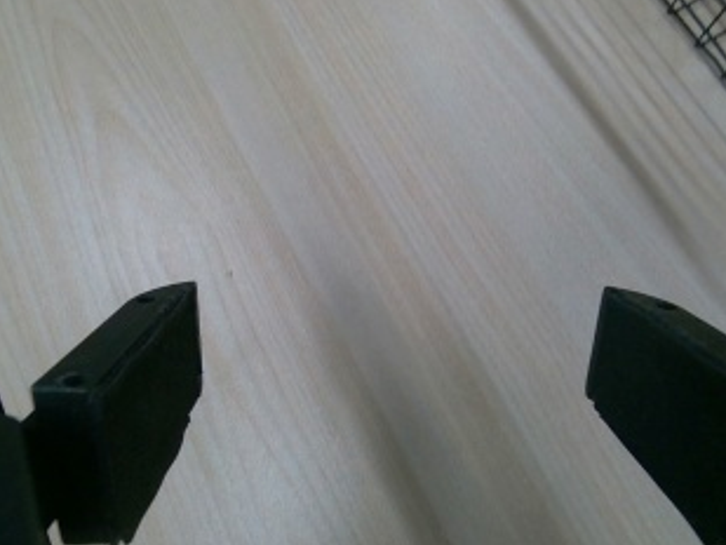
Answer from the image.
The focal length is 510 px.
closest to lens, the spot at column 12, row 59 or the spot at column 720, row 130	the spot at column 720, row 130
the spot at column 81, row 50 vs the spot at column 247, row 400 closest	the spot at column 247, row 400
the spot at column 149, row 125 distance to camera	17.3 centimeters
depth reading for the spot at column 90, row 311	16.3 centimeters
